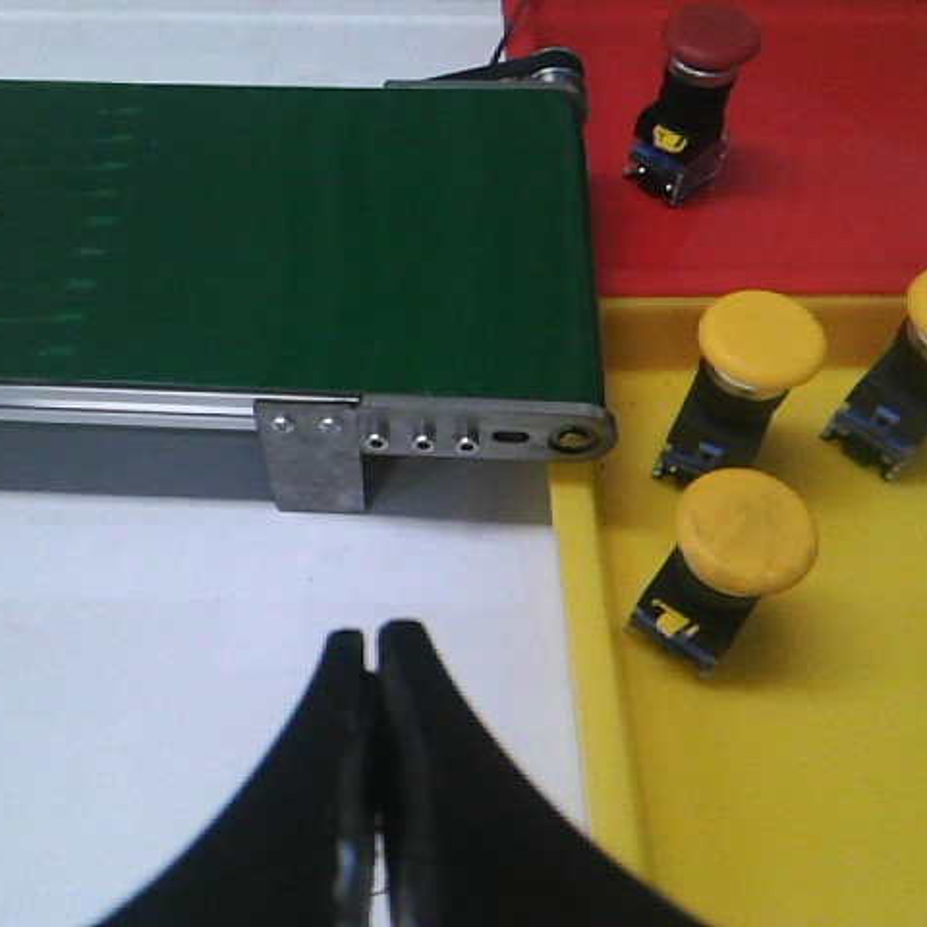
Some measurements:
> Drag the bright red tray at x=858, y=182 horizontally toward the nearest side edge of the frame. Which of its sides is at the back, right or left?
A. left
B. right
A
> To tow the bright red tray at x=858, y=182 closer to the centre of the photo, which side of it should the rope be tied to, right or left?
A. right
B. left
B
